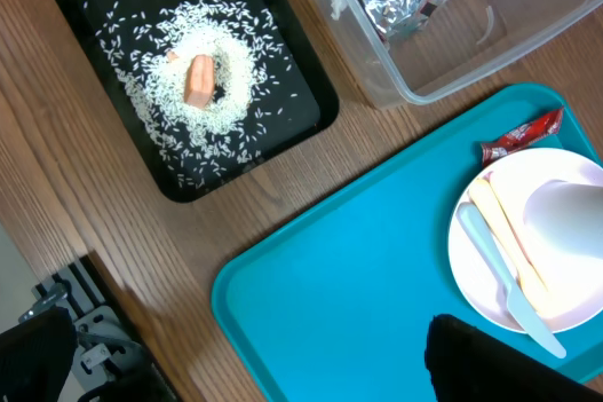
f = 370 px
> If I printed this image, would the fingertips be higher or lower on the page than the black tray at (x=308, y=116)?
Lower.
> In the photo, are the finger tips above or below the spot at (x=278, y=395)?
Above.
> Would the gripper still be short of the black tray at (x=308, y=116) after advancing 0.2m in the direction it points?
Yes.
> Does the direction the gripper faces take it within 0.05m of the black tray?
No.
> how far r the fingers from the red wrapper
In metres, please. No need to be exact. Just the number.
0.41
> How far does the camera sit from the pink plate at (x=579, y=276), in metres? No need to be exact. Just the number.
0.38
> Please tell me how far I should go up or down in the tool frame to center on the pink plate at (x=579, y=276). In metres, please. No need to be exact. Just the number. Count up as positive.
-0.17
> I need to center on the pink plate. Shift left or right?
right
